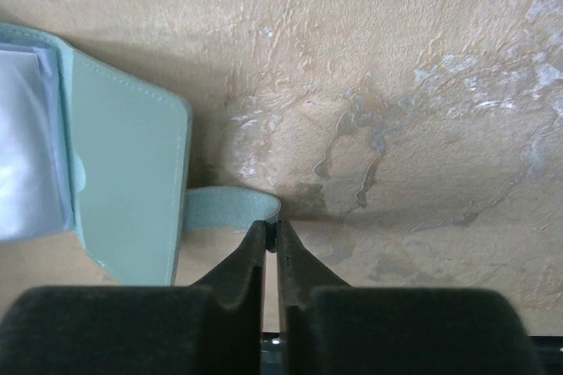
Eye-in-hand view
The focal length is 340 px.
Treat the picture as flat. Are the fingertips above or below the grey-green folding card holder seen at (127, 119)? Below.
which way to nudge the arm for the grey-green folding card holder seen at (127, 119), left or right Left.
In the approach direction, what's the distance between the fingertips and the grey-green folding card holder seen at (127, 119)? Roughly 20 mm.
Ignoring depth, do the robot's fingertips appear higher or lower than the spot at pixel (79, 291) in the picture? Higher.
